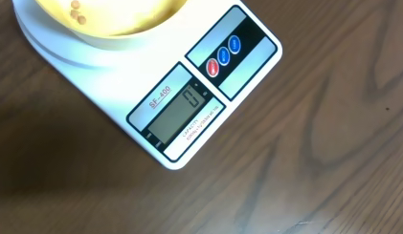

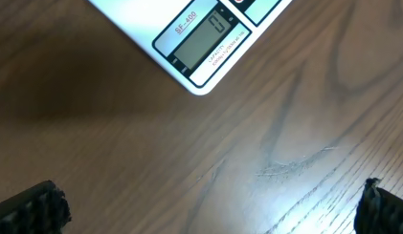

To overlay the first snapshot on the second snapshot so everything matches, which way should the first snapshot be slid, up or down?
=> up
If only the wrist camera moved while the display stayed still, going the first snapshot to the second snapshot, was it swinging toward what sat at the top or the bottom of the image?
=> the bottom
